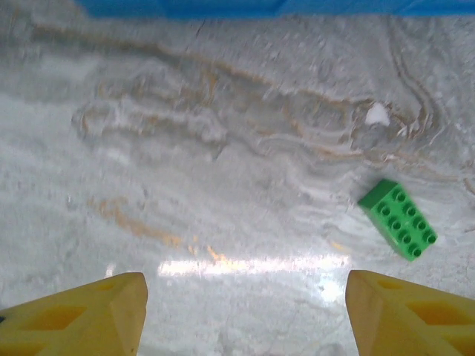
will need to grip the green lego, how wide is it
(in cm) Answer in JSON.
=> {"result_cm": 3.4}
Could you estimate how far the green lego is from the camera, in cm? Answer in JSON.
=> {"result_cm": 22.3}
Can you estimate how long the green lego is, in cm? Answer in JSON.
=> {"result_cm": 6.5}
